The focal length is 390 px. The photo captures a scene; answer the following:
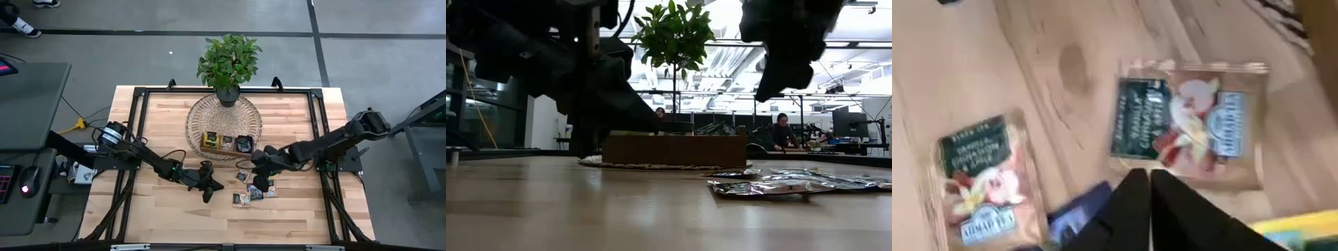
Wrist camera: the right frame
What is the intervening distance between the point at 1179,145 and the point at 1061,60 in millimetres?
83

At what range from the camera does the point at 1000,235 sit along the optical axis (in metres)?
0.207

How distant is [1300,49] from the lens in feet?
0.633

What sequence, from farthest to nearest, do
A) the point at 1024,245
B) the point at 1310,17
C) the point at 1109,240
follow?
the point at 1024,245, the point at 1310,17, the point at 1109,240

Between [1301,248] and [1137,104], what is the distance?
0.341 feet

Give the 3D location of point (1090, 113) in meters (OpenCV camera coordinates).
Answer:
(-0.013, -0.007, 0.214)

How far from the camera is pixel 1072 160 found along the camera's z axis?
21.3 cm

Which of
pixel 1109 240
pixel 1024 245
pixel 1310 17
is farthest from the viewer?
pixel 1024 245

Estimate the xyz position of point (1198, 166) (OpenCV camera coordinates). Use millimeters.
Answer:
(42, 20, 196)

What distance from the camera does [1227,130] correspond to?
0.637 ft

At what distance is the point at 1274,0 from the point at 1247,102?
54mm

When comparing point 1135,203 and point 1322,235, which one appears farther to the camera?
point 1322,235

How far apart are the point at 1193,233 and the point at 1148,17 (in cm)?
16.6

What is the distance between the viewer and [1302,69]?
0.191 meters

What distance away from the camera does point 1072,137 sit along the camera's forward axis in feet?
0.705

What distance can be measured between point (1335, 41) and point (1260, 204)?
0.264 ft

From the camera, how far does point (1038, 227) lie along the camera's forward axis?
20.6 cm

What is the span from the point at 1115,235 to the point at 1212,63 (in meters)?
0.153

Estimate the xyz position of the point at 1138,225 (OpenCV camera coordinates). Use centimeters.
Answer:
(0.4, 1.8, 7.2)

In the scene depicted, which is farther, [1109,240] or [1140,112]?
[1140,112]

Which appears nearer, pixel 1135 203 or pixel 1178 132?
pixel 1135 203

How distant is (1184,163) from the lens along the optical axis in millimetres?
198

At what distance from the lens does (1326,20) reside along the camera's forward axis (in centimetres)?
16.1
